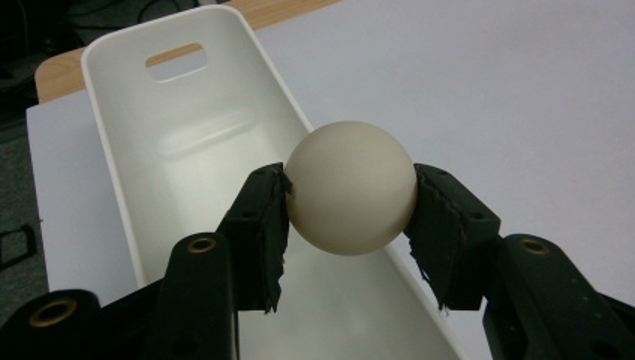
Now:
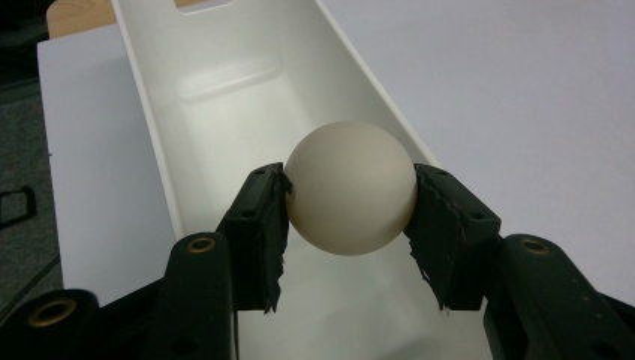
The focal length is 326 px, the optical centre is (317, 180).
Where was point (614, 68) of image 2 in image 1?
[575, 95]
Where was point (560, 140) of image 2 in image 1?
[526, 172]
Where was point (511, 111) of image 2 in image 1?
[478, 146]
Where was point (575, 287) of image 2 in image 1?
on the gripper
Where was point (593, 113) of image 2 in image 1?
[557, 142]
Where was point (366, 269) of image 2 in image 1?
[343, 317]
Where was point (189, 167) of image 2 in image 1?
[172, 225]
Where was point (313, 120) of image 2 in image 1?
hidden
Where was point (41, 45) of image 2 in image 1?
[30, 110]
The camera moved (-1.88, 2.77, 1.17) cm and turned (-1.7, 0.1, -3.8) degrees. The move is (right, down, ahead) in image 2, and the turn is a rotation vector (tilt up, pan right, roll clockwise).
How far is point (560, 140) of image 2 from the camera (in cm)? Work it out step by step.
In image 1: (526, 172)
Lens distortion: small
With the camera's turn undone = (526, 172) rotated by (1.7, -0.1, 3.8) degrees = (526, 176)
Disparity in y = 176 - 140 = 36 px
Pixels from centre = 176 - 180 = -4 px
Depth = (focal length * move down - pixels from centre * move ahead) / disparity = (326 * 2.77 - (-4) * 1.17) / 36 = (903.02 - (-4.68)) / 36 = 907.7 / 36 = 25.2 cm
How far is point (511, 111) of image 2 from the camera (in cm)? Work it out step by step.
In image 1: (478, 146)
Lens distortion: small
With the camera's turn undone = (478, 146) rotated by (1.7, -0.1, 3.8) degrees = (480, 147)
Disparity in y = 147 - 111 = 36 px
Pixels from centre = 147 - 180 = -33 px
Depth = (focal length * move down - pixels from centre * move ahead) / disparity = (326 * 2.77 - (-33) * 1.17) / 36 = (903.02 - (-38.61)) / 36 = 941.63 / 36 = 26.2 cm
